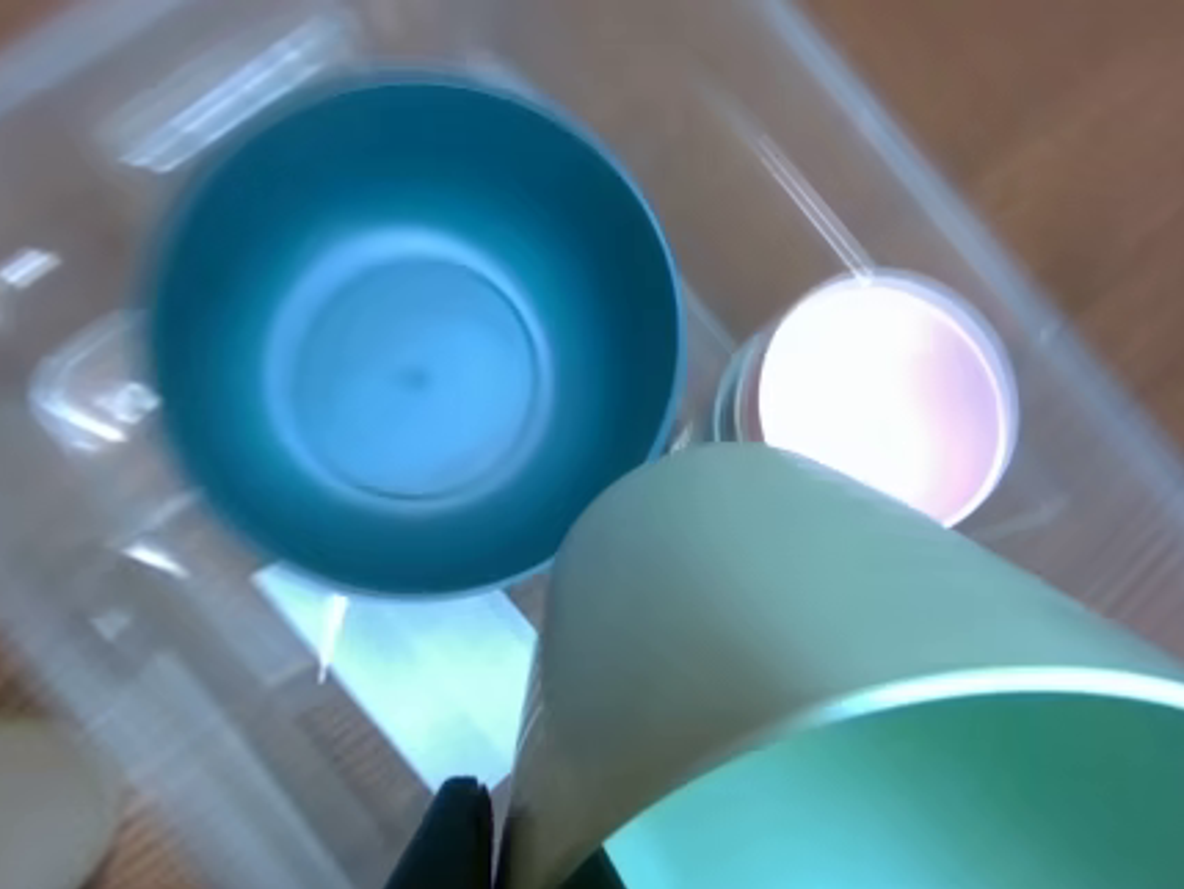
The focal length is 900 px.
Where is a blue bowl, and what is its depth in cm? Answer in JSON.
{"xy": [415, 305], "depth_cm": 34.4}
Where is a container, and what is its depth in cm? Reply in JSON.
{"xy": [17, 363], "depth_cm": 35.7}
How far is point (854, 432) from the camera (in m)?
0.258
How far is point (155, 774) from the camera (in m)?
0.220
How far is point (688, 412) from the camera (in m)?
0.378
